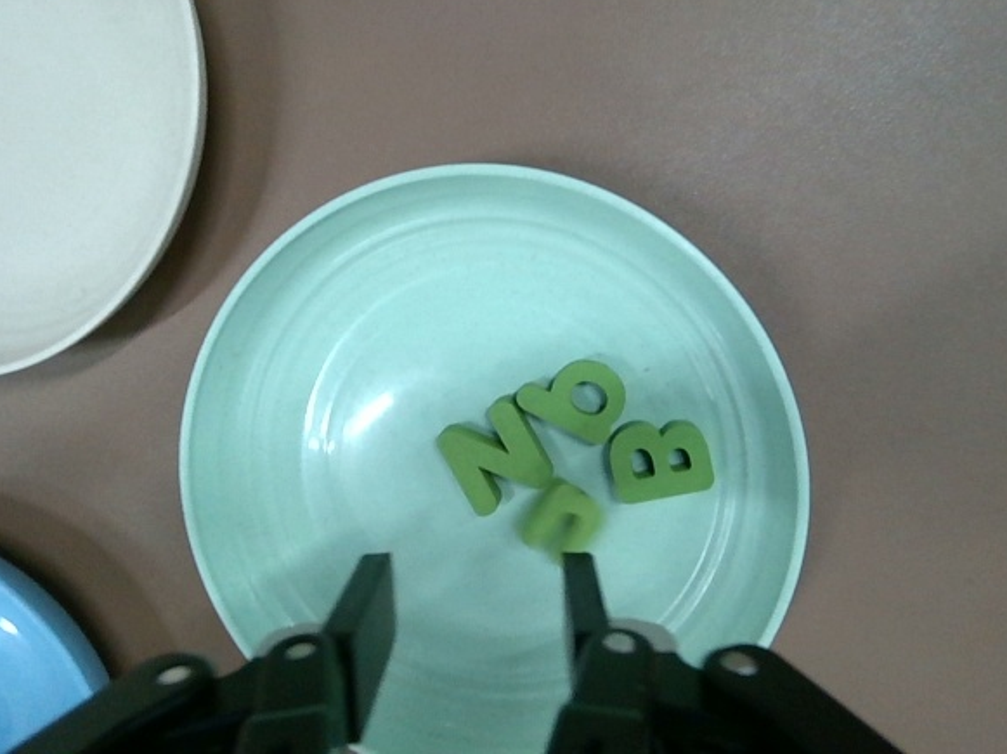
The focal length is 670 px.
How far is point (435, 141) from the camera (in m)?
0.225
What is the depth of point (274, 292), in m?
0.215
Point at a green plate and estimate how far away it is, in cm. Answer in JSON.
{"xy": [441, 286], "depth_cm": 22.3}
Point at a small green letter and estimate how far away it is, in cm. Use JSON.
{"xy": [657, 463], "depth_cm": 21.1}
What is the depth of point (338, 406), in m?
0.234
